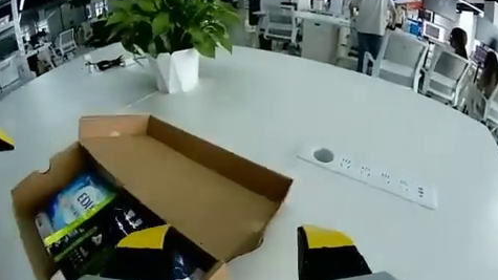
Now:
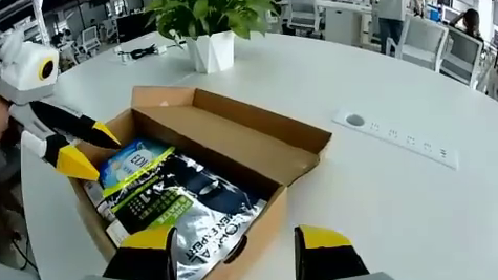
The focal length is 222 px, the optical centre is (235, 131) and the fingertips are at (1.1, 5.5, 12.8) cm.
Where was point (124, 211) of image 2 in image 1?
[65, 262]
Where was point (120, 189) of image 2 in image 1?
[63, 236]
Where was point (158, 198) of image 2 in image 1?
[96, 253]
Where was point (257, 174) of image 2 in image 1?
[193, 244]
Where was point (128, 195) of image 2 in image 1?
[69, 245]
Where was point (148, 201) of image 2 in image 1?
[86, 255]
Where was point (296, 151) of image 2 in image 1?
[251, 200]
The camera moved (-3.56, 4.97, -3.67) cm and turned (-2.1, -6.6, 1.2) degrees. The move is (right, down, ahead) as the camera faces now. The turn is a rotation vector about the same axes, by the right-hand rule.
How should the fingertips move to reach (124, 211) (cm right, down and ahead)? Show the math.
In image 1: (65, 262)
Lens distortion: too large to triangulate
Estimated depth ≈ 21.6 cm
Right of the camera ≈ -12.5 cm
Down from the camera ≈ 9.0 cm
From the fingertips = (right, down, depth) - fingertips = (-12.5, 9.0, 21.6) - (1.1, 5.5, 12.8) = (-13.6, 3.5, 8.8) cm
Would closing now pinch that exact spot? no
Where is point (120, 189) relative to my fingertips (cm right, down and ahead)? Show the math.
In image 1: (63, 236)
Lens distortion: too large to triangulate
Estimated depth ≈ 23.7 cm
Right of the camera ≈ -14.0 cm
Down from the camera ≈ 7.0 cm
From the fingertips = (right, down, depth) - fingertips = (-14.0, 7.0, 23.7) - (1.1, 5.5, 12.8) = (-15.1, 1.5, 10.9) cm
Would closing now pinch that exact spot? no
